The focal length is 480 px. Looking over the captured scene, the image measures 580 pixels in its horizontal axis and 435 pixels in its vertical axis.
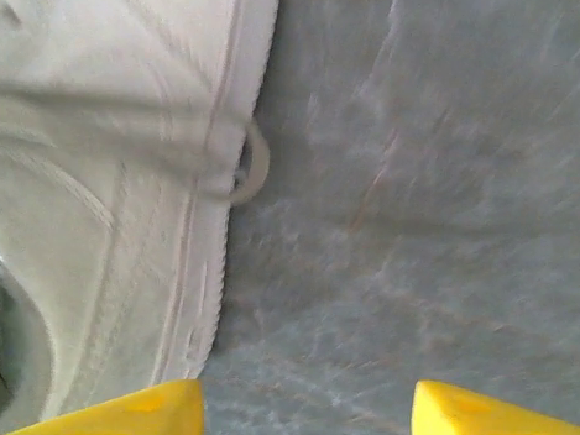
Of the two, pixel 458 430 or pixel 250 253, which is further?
pixel 250 253

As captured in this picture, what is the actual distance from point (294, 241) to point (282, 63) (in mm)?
71

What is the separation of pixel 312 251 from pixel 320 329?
0.033 metres

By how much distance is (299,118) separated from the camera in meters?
0.190

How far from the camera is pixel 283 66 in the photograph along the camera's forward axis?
0.189 metres

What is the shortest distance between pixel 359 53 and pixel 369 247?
0.242 ft

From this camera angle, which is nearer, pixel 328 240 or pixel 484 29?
pixel 484 29

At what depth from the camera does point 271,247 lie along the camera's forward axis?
201 millimetres

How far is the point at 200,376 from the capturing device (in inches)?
8.71

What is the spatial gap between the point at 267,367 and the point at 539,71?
6.17 inches

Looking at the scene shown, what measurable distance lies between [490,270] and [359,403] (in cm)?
7.7

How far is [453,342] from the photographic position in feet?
0.600

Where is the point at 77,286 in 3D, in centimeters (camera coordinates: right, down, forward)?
(-5.8, 1.9, 13.4)

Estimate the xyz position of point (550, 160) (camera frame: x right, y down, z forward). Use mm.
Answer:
(90, -20, 164)

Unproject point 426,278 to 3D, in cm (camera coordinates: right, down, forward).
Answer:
(5.2, 2.3, 18.3)

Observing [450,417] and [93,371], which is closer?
[450,417]

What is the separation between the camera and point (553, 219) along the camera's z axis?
16.6 cm

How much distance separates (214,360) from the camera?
0.217m

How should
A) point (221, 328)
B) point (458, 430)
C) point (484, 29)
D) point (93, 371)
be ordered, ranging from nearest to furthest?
point (458, 430), point (93, 371), point (484, 29), point (221, 328)

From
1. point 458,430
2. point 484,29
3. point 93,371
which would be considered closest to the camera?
point 458,430

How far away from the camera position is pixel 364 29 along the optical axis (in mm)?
178

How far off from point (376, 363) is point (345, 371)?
14 mm

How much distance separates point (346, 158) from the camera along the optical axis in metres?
0.187
